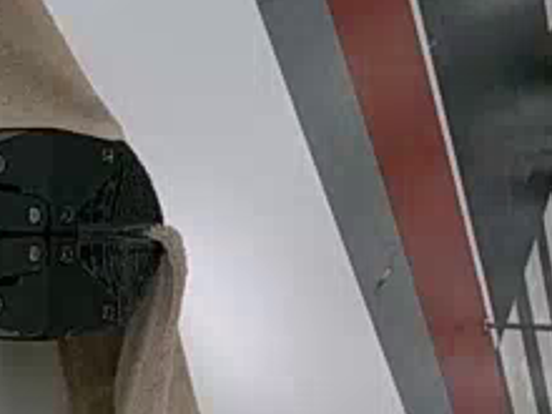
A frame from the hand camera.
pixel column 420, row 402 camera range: 259 cm
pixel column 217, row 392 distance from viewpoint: 49 cm
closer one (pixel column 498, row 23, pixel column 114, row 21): Pixel column 114, row 21
